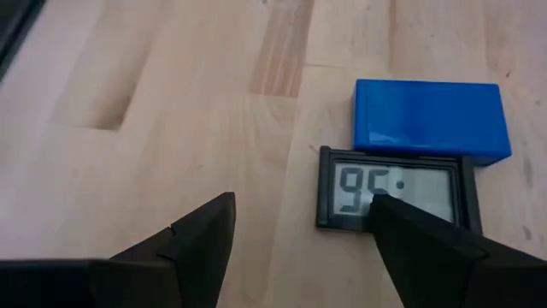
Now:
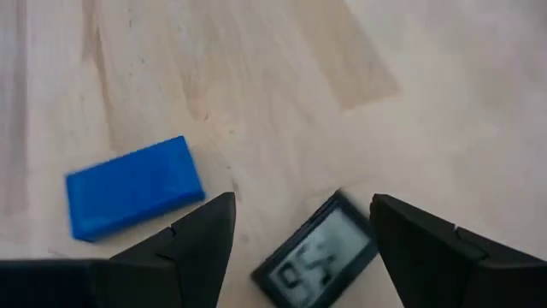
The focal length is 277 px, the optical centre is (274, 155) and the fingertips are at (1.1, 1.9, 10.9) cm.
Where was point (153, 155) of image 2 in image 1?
[458, 94]
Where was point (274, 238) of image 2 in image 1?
out of view
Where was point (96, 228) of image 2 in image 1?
[383, 146]
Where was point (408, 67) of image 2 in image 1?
out of view
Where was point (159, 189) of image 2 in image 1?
[460, 134]
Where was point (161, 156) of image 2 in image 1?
[468, 98]
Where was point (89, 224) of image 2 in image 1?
[376, 139]
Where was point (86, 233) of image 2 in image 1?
[372, 146]
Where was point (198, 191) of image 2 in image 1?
[507, 154]
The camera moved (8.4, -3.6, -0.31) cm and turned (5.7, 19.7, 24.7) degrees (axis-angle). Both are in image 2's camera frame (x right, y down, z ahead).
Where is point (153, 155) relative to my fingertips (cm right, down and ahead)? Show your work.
In image 1: (458, 94)
Lens distortion: small
Corrected for the turn = (458, 94) rotated by (-5.7, -19.7, -24.7) degrees = (313, 86)
Disparity in x = 313 - 153 = 160 px
Pixels from centre = 313 - 274 = 39 px
Depth = (focal length · move right - pixels from centre · move ahead) / disparity = (277 · 8.4 - 39 · (-0.31)) / 160 = (2326.8 - (-12.09)) / 160 = 2338.89 / 160 = 14.6 cm
Right of the camera = (x - centre x) · depth / focal length = (153 - 274) · 14.6 / 277 = -6.4 cm
Down from the camera = (y - centre y) · depth / focal length = (155 - 155) · 14.6 / 277 = 0.0 cm
From the fingertips = (right, down, depth) - fingertips = (-6.4, 0.0, 14.6) - (1.1, 1.9, 10.9) = (-7.5, -1.9, 3.7) cm
Between the fingers? no
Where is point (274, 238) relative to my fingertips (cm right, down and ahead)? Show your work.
In image 1: out of view, so can't triangulate
Depth by eye ≈ 14.5 cm
Right of the camera = (x - centre x) · depth / focal length = (274 - 274) · 14.5 / 277 = 0.0 cm
Down from the camera = (y - centre y) · depth / focal length = (238 - 155) · 14.5 / 277 = 4.3 cm
From the fingertips = (right, down, depth) - fingertips = (0.0, 4.3, 14.5) - (1.1, 1.9, 10.9) = (-1.1, 2.4, 3.6) cm
Between the fingers? no
